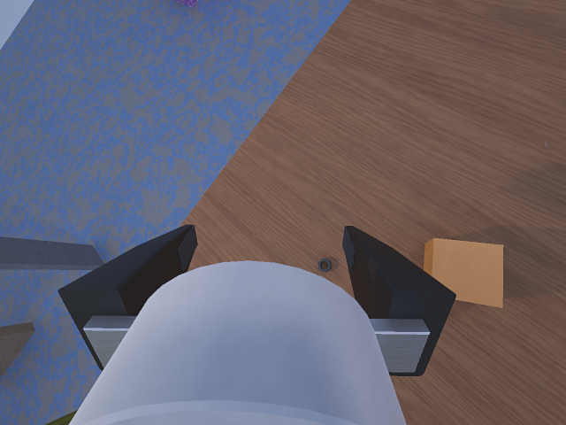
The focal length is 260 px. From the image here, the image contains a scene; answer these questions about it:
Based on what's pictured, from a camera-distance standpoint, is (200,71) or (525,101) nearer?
(525,101)

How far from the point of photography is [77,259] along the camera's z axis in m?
1.51

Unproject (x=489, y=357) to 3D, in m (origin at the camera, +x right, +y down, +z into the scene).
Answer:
(0.173, 0.121, 0.216)

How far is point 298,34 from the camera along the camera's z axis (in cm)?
148.5

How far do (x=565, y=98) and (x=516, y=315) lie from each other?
0.662 ft

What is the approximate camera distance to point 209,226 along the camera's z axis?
0.34 metres

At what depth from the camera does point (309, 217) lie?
0.30m

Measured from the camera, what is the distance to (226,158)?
147.4 centimetres

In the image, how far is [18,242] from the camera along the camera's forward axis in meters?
1.34

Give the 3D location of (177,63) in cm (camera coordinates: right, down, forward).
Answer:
(-74.2, -104.7, 180.4)

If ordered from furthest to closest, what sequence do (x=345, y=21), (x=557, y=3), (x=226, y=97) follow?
(x=226, y=97) > (x=345, y=21) > (x=557, y=3)

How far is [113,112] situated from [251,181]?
2.15 meters

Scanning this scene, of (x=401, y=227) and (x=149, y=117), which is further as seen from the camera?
(x=149, y=117)

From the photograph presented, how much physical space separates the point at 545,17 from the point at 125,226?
1902 mm

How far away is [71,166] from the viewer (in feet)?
6.50

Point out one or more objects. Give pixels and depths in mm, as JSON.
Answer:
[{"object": "cube", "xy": [467, 269], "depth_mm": 196}, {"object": "nut", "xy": [320, 265], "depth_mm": 275}]

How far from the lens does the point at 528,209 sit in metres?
0.23

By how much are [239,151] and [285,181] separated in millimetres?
84
